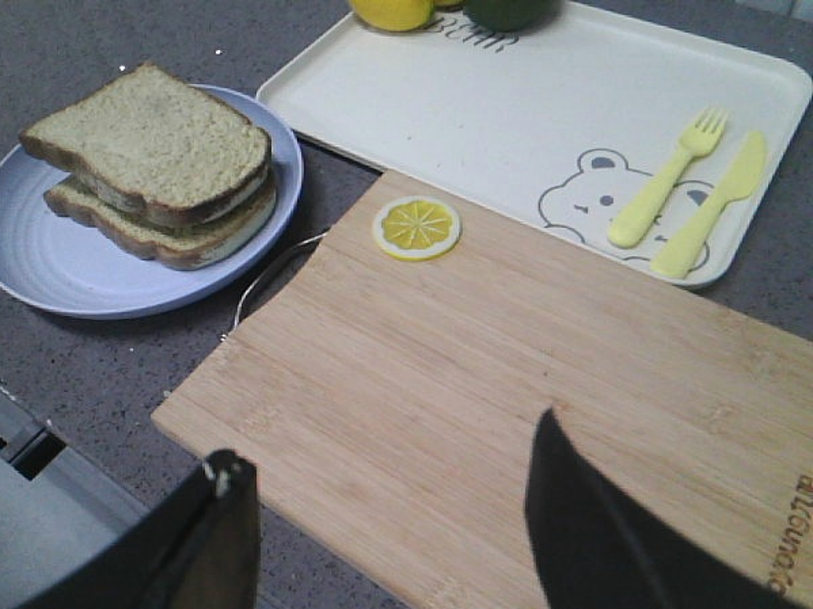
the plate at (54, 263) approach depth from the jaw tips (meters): 0.347
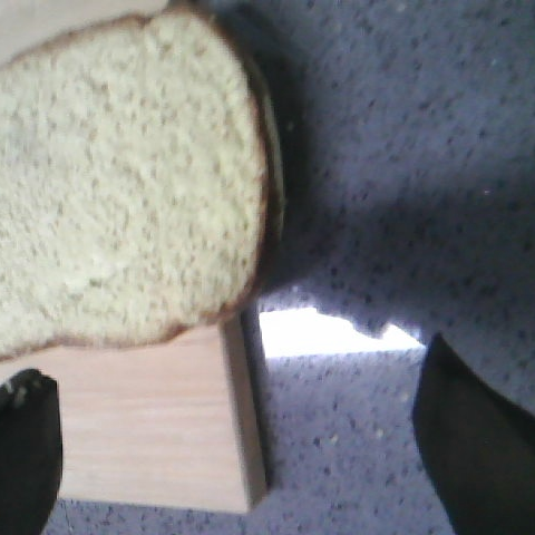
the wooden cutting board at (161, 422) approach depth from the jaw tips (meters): 0.082
